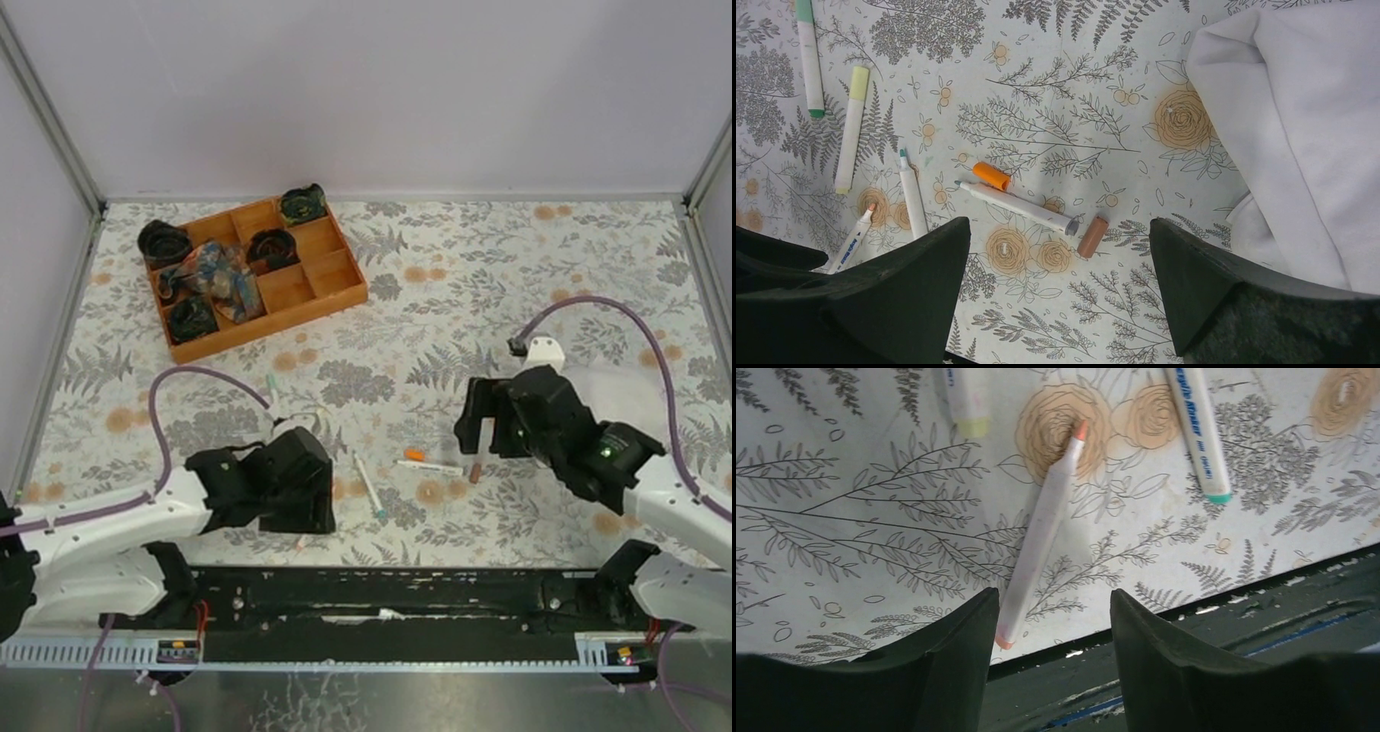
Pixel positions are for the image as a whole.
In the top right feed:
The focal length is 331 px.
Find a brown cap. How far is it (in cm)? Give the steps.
Pixel: (1091, 237)
Opposite edges: (1081, 257), (1103, 218)
Size in the image = √((1103 − 1081)² + (257 − 218)²) = 45 px
Physical size ≈ 3.3 cm
Depth = focal length × physical size ÷ size in the image = 331 × 3.3 ÷ 45 = 24.3 cm
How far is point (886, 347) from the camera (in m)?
0.079
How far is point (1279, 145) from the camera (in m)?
0.199
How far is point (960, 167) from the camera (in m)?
0.285
